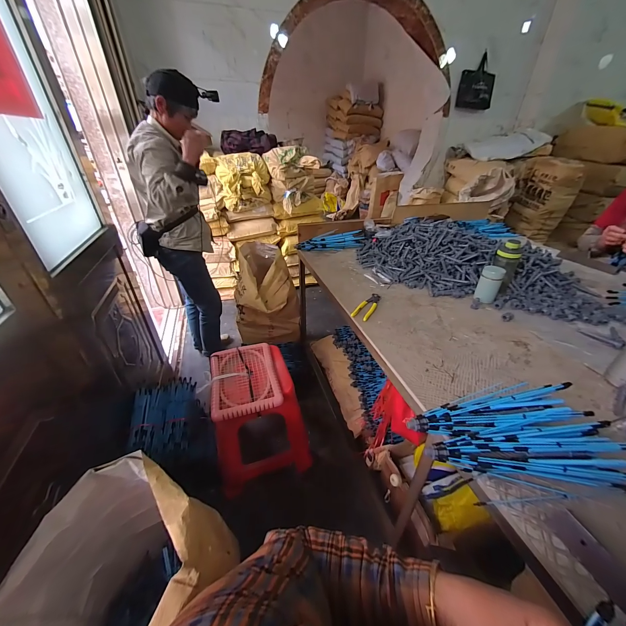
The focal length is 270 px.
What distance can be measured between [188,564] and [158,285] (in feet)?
6.75

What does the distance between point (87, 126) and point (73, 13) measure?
479mm

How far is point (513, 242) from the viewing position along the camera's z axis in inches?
34.63

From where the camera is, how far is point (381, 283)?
1032mm

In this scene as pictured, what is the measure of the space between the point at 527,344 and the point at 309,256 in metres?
0.86

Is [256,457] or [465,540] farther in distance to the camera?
[256,457]

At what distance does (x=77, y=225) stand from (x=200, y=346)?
951 millimetres

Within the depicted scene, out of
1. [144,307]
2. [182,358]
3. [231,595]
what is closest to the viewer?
[231,595]

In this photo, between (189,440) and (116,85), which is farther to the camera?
(116,85)

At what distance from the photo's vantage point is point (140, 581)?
2.463 feet

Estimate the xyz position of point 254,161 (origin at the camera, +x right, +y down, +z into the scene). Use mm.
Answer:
(-423, -1088, 1949)

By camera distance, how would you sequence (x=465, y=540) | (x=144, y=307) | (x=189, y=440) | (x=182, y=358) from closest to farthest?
(x=465, y=540), (x=189, y=440), (x=144, y=307), (x=182, y=358)

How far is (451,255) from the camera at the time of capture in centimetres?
105.3

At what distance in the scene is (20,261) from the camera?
65.8 centimetres

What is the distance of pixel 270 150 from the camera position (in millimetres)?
1990

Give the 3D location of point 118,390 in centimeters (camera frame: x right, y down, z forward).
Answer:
(-72.9, 28.9, 101.6)

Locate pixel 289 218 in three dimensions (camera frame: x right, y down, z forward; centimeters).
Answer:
(-19.1, -78.1, 223.7)

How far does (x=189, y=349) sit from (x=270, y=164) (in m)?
1.45

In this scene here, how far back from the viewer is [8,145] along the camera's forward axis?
689mm

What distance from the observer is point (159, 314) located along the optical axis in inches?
89.76

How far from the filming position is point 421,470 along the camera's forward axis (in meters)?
0.62

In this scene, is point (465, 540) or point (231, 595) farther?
point (465, 540)

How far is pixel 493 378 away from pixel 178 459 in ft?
3.54
